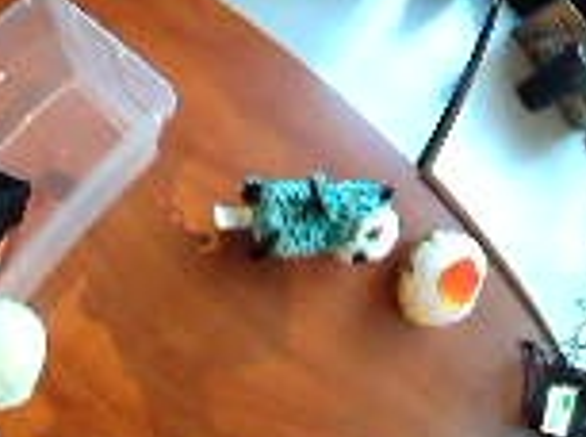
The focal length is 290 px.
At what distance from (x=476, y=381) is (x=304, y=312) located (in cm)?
32.2

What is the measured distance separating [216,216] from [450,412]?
0.43 metres

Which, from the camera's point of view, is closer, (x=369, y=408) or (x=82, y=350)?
(x=82, y=350)

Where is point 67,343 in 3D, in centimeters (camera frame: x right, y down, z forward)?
(-22.4, 13.4, 22.7)

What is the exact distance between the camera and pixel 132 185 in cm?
27.0

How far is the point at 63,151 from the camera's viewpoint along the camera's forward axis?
24.9 cm

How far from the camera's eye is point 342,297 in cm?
32.5

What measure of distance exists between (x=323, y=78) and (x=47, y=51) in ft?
1.10

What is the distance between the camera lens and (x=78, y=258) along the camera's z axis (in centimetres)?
24.4

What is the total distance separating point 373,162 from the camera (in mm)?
360

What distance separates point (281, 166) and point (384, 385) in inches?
11.61

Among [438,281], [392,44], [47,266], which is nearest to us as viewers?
[47,266]

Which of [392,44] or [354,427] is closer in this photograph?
[354,427]

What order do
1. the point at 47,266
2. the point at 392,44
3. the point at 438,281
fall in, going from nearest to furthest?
1. the point at 47,266
2. the point at 438,281
3. the point at 392,44

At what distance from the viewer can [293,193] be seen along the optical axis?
25.5 centimetres

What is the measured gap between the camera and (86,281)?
243 mm

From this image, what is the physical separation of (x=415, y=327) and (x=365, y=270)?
0.11m

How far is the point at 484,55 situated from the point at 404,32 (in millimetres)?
188

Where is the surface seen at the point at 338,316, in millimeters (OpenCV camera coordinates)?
(53, 110, 320)

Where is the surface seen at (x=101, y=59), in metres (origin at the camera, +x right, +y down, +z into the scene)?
(-0.165, -0.138, 0.195)

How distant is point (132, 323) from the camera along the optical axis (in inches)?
9.95

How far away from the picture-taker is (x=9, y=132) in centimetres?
22.4
